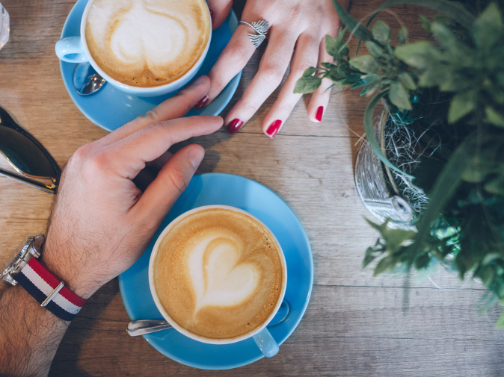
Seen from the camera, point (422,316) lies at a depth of 0.32 m.
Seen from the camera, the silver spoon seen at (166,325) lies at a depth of 0.29 m.
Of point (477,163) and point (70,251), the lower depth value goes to point (477,163).
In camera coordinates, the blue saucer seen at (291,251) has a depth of 0.30 m.
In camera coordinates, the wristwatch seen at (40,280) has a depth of 0.30 m.
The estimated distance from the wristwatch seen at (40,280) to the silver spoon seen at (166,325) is 0.10 m.
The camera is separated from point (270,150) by 0.33 m.
